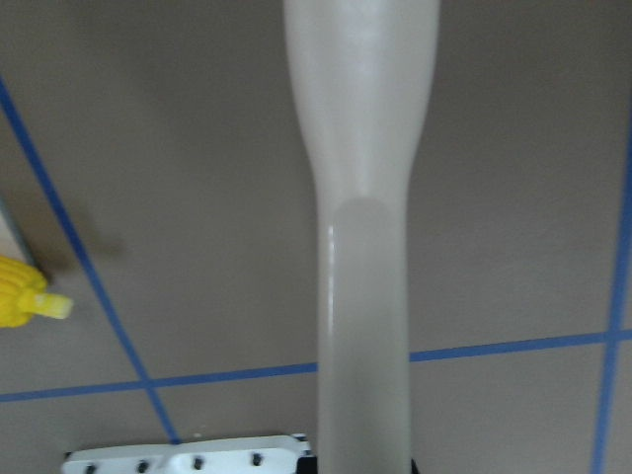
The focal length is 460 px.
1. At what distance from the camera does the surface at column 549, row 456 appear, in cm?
40.8 cm.
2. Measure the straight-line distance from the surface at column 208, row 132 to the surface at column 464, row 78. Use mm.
162 mm.
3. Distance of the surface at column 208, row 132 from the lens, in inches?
11.7 in.
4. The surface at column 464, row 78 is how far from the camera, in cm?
26.6 cm.
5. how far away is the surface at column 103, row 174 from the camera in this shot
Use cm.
32.0 cm.
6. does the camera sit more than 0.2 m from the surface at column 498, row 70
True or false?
True.
